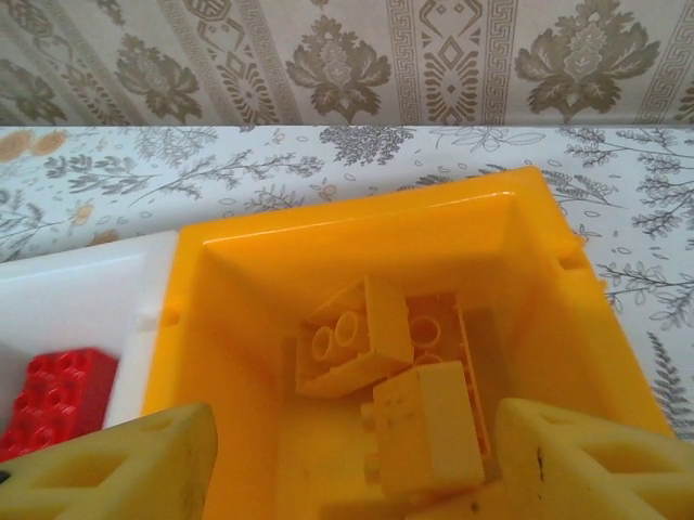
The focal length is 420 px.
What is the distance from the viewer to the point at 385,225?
13.5 centimetres

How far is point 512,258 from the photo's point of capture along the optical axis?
0.449 feet

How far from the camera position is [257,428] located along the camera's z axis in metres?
0.154

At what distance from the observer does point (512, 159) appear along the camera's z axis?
9.14 inches

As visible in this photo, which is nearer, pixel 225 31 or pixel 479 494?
pixel 479 494

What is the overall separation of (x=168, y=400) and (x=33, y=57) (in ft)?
1.116

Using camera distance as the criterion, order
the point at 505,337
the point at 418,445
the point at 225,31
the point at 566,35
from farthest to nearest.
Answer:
1. the point at 225,31
2. the point at 566,35
3. the point at 505,337
4. the point at 418,445

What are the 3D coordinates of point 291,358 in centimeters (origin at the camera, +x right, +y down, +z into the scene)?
(-2.6, 4.3, 18.5)

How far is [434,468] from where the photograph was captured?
0.113 metres

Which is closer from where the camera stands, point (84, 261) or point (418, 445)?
point (418, 445)

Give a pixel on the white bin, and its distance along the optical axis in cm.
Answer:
(76,294), 15.8 cm

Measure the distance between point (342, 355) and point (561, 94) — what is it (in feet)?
0.666

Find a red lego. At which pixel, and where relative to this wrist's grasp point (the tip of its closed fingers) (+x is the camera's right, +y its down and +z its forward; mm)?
(54,395), offset (-134, 26, 95)

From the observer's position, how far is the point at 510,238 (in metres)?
0.135

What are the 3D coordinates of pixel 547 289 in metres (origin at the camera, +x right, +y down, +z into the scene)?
(0.054, 0.008, 0.116)

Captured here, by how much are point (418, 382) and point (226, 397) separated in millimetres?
62

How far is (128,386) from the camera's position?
118 mm

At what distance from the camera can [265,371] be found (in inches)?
6.52

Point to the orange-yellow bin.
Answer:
(358, 232)
